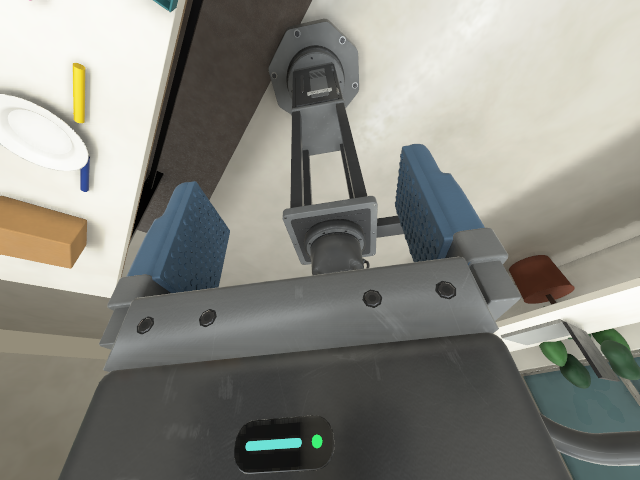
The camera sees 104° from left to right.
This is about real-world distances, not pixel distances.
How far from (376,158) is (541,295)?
87.85 inches

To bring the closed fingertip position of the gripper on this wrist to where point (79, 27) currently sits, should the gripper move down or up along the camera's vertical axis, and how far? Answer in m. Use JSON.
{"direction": "up", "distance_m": 0.301}

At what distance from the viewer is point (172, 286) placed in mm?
93

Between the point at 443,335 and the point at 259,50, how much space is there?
1.280 metres

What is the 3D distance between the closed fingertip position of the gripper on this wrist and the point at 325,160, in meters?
1.405

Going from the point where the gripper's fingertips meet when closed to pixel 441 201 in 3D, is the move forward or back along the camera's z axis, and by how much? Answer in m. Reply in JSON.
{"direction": "back", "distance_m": 0.043}

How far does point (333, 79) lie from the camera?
2.831 ft

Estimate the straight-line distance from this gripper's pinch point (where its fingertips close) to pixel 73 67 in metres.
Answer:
0.551

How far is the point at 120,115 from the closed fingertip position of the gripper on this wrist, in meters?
0.567

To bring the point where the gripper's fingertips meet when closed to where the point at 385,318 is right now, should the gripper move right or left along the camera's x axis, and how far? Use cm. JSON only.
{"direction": "right", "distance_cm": 2.4}

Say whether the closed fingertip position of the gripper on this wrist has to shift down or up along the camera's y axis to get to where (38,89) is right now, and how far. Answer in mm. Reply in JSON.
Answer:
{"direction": "up", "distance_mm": 243}

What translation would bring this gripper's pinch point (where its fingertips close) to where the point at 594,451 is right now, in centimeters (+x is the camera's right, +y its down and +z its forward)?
(34.5, 28.3, 18.1)

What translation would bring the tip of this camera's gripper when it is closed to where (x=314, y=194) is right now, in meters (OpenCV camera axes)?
(-0.028, -0.277, 1.538)

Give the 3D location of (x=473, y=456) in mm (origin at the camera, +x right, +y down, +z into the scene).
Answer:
(26, 37, 43)

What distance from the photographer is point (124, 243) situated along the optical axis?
798mm

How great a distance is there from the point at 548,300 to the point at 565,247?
547mm

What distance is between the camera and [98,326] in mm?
3233

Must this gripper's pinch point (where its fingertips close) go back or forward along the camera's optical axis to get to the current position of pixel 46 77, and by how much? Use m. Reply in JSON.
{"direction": "forward", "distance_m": 0.305}

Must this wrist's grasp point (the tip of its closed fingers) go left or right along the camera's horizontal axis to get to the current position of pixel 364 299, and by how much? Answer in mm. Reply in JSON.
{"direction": "right", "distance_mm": 19}

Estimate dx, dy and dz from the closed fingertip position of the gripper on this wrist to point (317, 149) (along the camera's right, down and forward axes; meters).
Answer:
(0.000, -0.295, 0.759)
